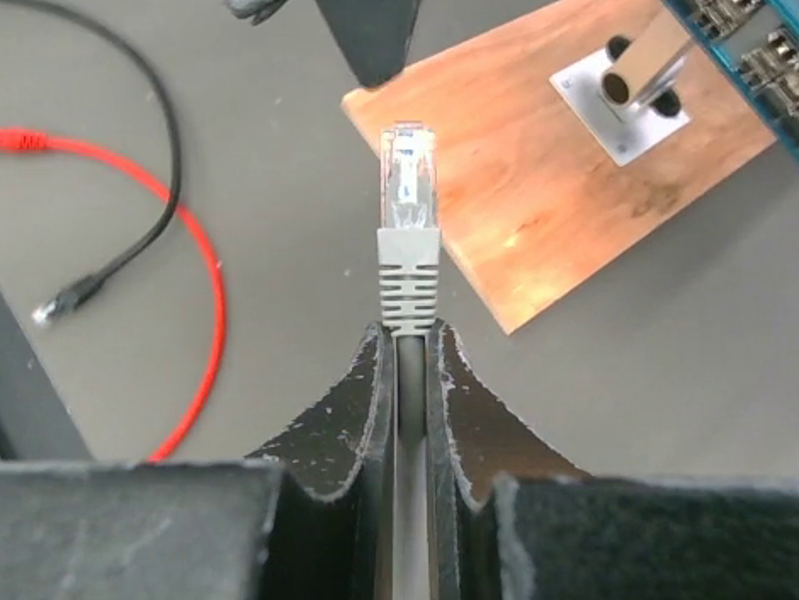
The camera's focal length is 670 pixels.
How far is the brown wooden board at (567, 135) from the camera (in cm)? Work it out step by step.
Real size ~ 22.2 cm
Opposite edges: (491, 30), (642, 238)
Size in pixels = sqrt((642 - 491)**2 + (238 - 30)**2) = 257 px
Distance = focal length * real size / size in pixels = 670 * 22.2 / 257 = 57.9 cm
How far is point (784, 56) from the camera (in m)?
0.247
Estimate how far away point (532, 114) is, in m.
0.561
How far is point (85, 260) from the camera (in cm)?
43.2
